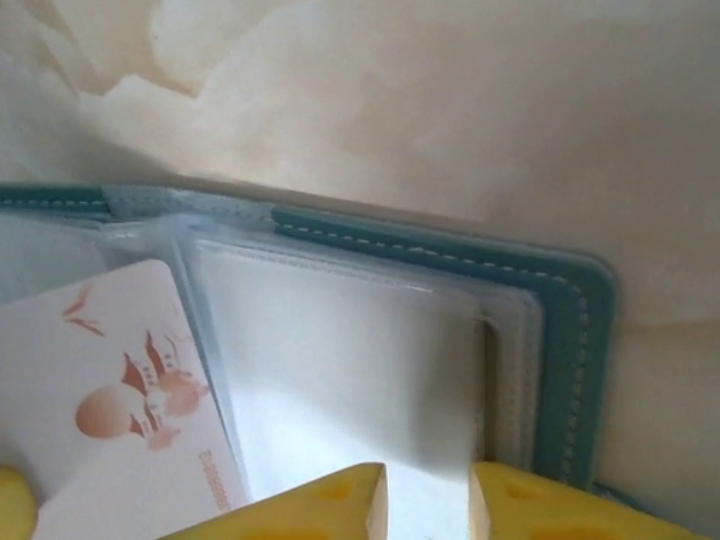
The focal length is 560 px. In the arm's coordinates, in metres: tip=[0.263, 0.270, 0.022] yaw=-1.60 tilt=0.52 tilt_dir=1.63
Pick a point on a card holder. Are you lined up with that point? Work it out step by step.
Card holder: at (575, 343)
Going straight down, the gripper lands at: (447, 464)
Gap right in the picture: about 0.018 m
Gap up in the picture: about 0.030 m
Picture right, in the arm's axes = (cos(yaw), sin(yaw)) = (cos(-1.60), sin(-1.60)) = (-0.029, -1.000)
Picture up, in the arm's axes = (-sin(yaw), cos(yaw)) = (1.000, -0.029)
Move = gap right * picture right + gap up * picture up = 0.018 * (-0.029, -1.000) + 0.030 * (1.000, -0.029) = (0.029, -0.019) m
New position = tip + move = (0.263, 0.270) + (0.029, -0.019) = (0.292, 0.251) m
Length of the move = sqrt(0.029^2 + (-0.019)^2) = 0.035 m
Lined up (within 0.02 m)? 0.035 >= 0.02, so no
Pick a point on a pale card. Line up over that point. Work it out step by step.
Pale card: at (107, 401)
Going straight down, the gripper lands at: (447, 464)
Gap right in the picture: about -0.062 m
Gap up in the picture: about 0.004 m
Picture right, in the arm's axes = (cos(yaw), sin(yaw)) = (cos(-1.60), sin(-1.60)) = (-0.029, -1.000)
Picture up, in the arm's axes = (-sin(yaw), cos(yaw)) = (1.000, -0.029)
Move = gap right * picture right + gap up * picture up = -0.062 * (-0.029, -1.000) + 0.004 * (1.000, -0.029) = (0.006, 0.062) m
New position = tip + move = (0.263, 0.270) + (0.006, 0.062) = (0.269, 0.332) m
Length of the move = sqrt(0.006^2 + 0.062^2) = 0.062 m
Lined up before moving (within 0.02 m)? 0.062 >= 0.02, so no
